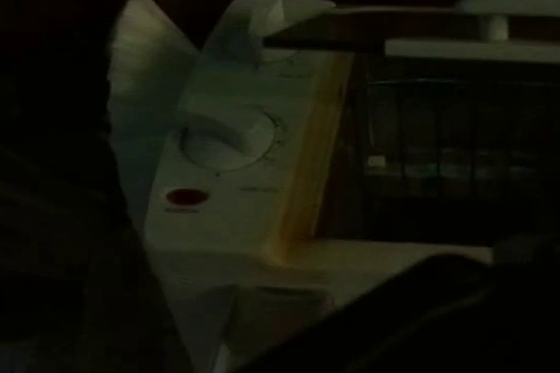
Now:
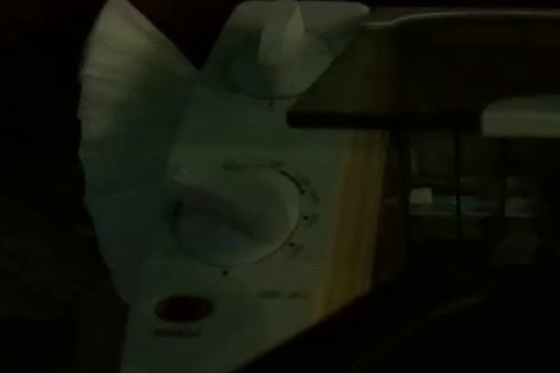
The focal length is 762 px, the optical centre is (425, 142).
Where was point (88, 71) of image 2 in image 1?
[116, 45]
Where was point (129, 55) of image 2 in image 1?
[148, 36]
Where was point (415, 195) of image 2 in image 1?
[371, 160]
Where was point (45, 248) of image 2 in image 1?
[62, 209]
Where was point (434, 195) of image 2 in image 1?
[387, 161]
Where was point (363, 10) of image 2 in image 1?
[330, 5]
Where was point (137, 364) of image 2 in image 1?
[154, 229]
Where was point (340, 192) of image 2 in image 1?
[304, 127]
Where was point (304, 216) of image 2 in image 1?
[277, 141]
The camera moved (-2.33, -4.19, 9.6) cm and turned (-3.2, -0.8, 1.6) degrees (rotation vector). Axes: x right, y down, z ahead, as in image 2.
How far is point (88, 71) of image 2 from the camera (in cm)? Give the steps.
In image 1: (116, 45)
Lens distortion: small
With the camera's turn undone = (116, 45) rotated by (3.2, 0.8, -1.6) degrees = (123, 11)
Shift in y = 11 - 71 = -60 px
Pixels from centre = 11 - 142 = -131 px
Depth = (focal length * move down - pixels from centre * move ahead) / shift = (762 * (-4.19) - (-131) * 9.6) / (-60) = (-3192.78 - (-1257.6)) / (-60) = -1935.18 / (-60) = 32.3 cm
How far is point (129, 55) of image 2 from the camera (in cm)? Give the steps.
In image 1: (148, 36)
Lens distortion: small
With the camera's turn undone = (148, 36) rotated by (3.2, 0.8, -1.6) degrees = (154, 1)
Shift in y = 1 - 55 = -54 px
Pixels from centre = 1 - 142 = -141 px
Depth = (focal length * move down - pixels from centre * move ahead) / shift = (762 * (-4.19) - (-141) * 9.6) / (-54) = (-3192.78 - (-1353.6)) / (-54) = -1839.18 / (-54) = 34.1 cm
